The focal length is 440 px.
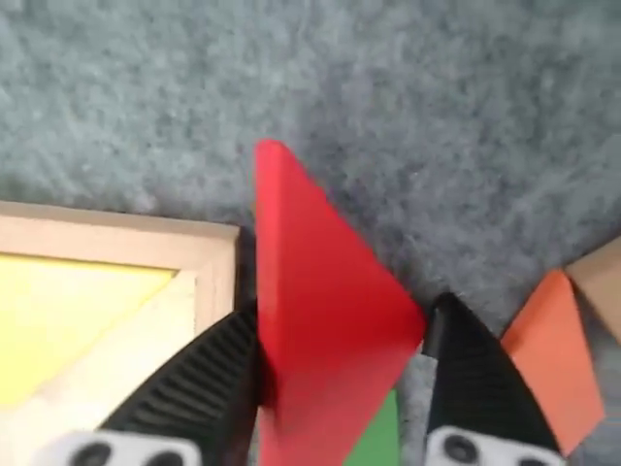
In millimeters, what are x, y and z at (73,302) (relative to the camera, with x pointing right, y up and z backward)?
(-58, -19, -111)

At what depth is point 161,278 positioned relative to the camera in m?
0.108

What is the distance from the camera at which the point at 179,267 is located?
10.6cm

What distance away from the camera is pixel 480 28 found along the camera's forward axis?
0.094m

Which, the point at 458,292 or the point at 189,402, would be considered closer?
the point at 189,402

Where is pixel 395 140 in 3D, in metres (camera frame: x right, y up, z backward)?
(0.021, 0.020, -0.103)

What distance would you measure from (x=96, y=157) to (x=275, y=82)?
0.047 meters

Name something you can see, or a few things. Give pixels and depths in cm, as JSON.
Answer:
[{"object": "red triangle", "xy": [325, 292], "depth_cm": 9.9}, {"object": "yellow triangle", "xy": [68, 311], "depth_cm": 11.2}]

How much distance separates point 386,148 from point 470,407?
0.188 ft

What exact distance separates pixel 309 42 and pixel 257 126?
0.022 m

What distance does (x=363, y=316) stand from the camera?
0.350 ft

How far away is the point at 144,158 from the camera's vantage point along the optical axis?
0.349ft

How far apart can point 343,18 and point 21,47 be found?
72 mm

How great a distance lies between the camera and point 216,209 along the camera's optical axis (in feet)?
0.363

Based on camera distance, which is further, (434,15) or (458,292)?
(458,292)

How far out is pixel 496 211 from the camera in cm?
10.9

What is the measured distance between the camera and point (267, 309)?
0.096m
